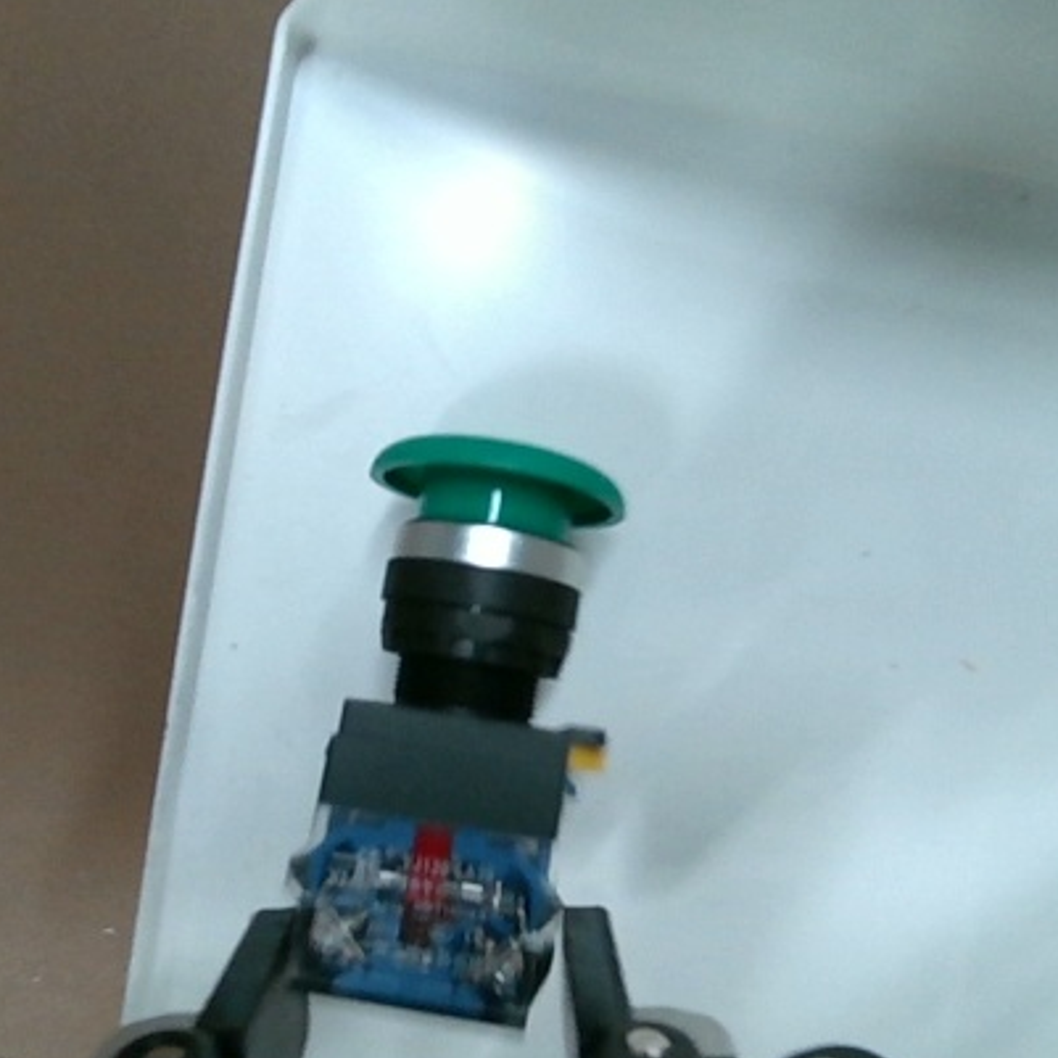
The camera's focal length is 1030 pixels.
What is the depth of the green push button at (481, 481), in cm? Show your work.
True span ≈ 4.4 cm
Opposite edges: (376, 464), (623, 506)
Span in pixels = √((623 - 376)² + (506 - 464)²) = 251 px
Distance = focal length · true span / span in pixels = 1030 · 4.4 / 251 = 18.1 cm
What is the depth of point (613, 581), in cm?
24.2
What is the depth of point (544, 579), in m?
0.173
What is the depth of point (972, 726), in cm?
24.3
